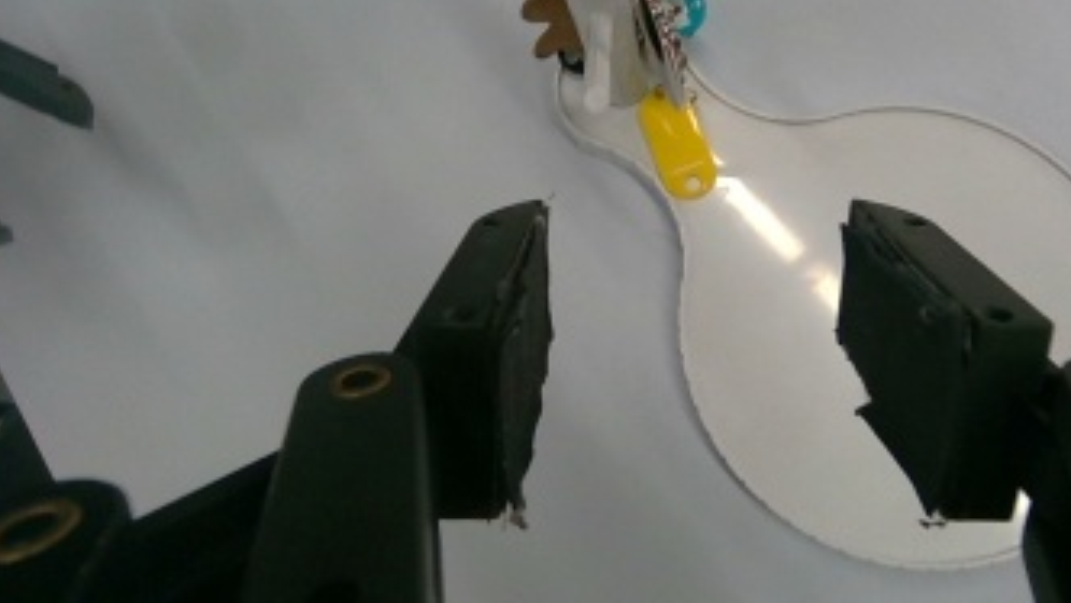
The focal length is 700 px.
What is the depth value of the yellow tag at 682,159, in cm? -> 27.1
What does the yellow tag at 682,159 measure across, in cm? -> 2.1
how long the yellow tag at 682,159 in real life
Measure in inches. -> 1.7
